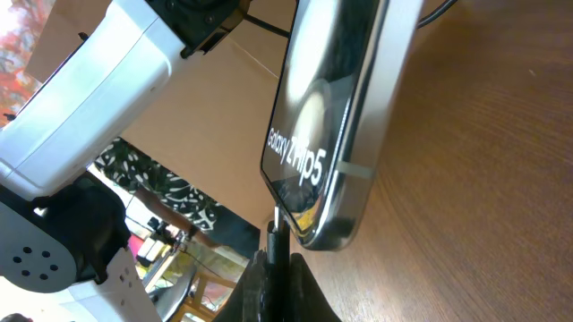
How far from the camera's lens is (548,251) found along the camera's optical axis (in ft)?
0.81

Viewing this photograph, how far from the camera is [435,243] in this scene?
0.34 meters

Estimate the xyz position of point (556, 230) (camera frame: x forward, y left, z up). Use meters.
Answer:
(0.250, -0.237, -0.061)

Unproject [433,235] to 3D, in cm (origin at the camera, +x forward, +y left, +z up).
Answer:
(35.2, -18.2, -9.2)

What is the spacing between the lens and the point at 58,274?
0.796ft

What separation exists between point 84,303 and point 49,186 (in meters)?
0.12

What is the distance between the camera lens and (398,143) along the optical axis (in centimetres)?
53.2

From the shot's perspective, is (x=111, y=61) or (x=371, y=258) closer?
(x=111, y=61)

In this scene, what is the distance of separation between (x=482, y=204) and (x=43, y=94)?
422 millimetres

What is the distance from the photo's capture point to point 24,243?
0.752 ft

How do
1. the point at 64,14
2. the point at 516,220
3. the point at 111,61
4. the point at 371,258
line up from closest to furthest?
the point at 111,61 < the point at 516,220 < the point at 371,258 < the point at 64,14

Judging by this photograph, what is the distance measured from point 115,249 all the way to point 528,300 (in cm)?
37.8

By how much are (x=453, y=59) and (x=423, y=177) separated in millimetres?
272

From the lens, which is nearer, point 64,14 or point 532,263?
point 532,263

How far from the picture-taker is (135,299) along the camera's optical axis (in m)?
0.31

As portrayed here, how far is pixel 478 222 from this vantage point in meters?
0.31

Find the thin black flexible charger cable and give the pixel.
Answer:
(271,237)

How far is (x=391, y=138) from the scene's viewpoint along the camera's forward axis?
564 millimetres
